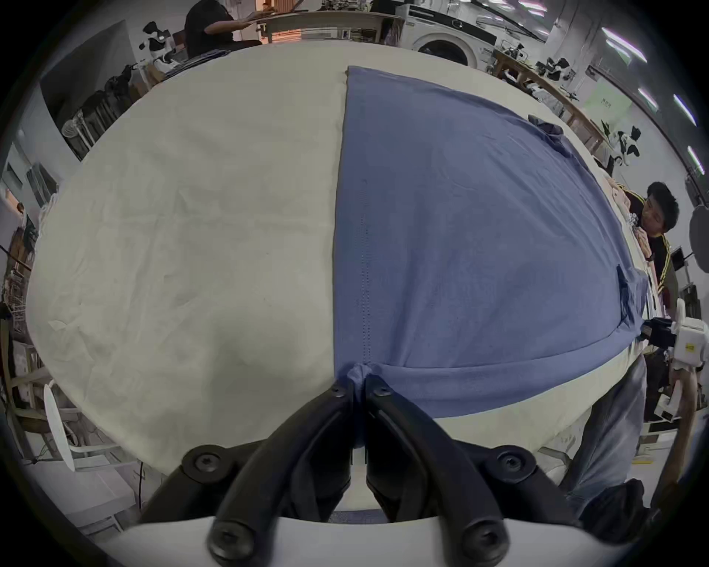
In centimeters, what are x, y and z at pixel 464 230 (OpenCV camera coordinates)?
(10.4, -5.1, 17.8)

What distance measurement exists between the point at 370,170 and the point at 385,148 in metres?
0.038

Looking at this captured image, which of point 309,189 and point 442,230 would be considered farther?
point 442,230

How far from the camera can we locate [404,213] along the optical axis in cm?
17.0

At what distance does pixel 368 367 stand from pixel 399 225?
0.113 m

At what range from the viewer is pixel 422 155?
0.190 metres

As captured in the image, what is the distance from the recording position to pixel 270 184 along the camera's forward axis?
0.141 meters

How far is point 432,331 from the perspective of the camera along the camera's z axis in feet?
0.507

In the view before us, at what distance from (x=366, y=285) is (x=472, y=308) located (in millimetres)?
97

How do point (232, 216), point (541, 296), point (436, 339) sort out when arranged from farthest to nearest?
point (541, 296) → point (436, 339) → point (232, 216)

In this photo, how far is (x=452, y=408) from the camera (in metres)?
0.148

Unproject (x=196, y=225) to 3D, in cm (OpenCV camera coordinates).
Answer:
(-11.7, -4.3, 12.3)

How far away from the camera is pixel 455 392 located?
0.493ft

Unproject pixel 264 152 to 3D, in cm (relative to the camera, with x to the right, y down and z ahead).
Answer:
(-7.9, -11.4, 14.9)

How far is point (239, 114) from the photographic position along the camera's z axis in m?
0.167

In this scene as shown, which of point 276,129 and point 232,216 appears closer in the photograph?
point 232,216

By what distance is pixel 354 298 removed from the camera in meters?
0.148

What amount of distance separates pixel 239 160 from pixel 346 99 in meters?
0.160

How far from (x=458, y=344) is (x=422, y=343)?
35 millimetres

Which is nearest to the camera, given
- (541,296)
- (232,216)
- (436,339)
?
(232,216)

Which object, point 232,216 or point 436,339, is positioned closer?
point 232,216

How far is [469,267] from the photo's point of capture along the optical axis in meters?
0.172

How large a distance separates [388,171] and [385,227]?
0.062 m
